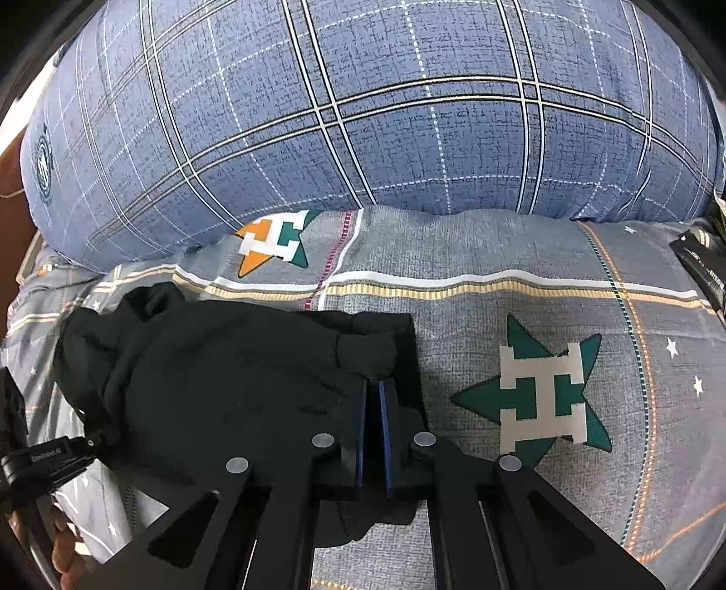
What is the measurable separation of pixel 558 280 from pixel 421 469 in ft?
0.548

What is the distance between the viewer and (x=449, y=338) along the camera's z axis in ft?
0.524

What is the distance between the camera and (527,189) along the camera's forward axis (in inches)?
7.92

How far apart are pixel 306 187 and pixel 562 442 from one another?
0.894 ft

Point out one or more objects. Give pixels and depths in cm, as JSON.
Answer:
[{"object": "blue plaid pillow", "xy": [363, 114], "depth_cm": 17.1}, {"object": "star-print bedsheet", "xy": [522, 282], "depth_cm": 16.5}]

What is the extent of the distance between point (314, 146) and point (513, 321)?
19.7 cm

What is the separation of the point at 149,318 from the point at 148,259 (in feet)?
0.720

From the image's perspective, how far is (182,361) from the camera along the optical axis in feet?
0.488

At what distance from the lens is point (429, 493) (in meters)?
0.061

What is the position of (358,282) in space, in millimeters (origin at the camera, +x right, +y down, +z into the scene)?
(-8, -21, 192)

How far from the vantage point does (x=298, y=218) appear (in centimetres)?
24.8

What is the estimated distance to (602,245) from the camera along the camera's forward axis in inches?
7.06

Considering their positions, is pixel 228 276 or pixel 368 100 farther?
pixel 228 276

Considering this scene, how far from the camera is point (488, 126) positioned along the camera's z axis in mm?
160

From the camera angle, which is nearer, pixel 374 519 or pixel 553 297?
pixel 374 519

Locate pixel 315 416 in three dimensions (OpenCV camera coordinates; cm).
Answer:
(-2.6, 5.0, 12.6)

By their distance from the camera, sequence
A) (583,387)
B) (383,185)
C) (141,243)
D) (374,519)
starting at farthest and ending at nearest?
(141,243) → (383,185) → (583,387) → (374,519)

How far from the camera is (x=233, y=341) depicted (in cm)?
15.7
